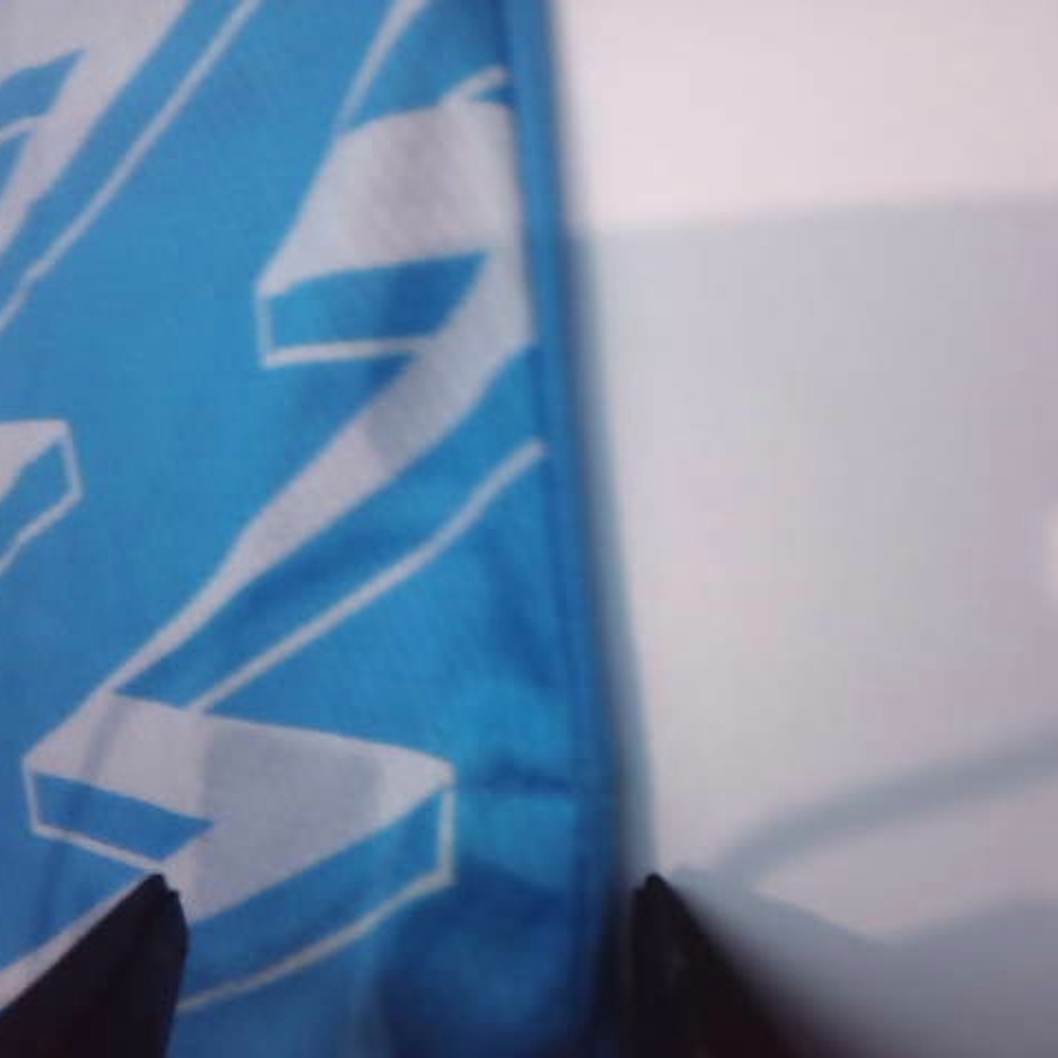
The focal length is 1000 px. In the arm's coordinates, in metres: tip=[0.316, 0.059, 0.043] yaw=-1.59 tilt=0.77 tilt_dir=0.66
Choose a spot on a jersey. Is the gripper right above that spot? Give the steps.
Jersey: at (188, 549)
Where the gripper would land: (517, 864)
Offset right in the picture ≈ -0.060 m
Offset up in the picture ≈ 0.035 m
Picture right, in the arm's axes = (cos(yaw), sin(yaw)) = (cos(-1.59), sin(-1.59)) = (-0.019, -1.000)
Picture up, in the arm's axes = (-sin(yaw), cos(yaw)) = (1.000, -0.019)
Move = offset right × picture right + offset up × picture up = -0.060 × (-0.019, -1.000) + 0.035 × (1.000, -0.019) = (0.036, 0.059) m
Target = tip + move = (0.316, 0.059) + (0.036, 0.059) = (0.352, 0.118) m
Distance to move = √(0.036² + 0.059²) = 0.069 m
Lined up (within 0.02 m)? 0.069 ≥ 0.02, so no
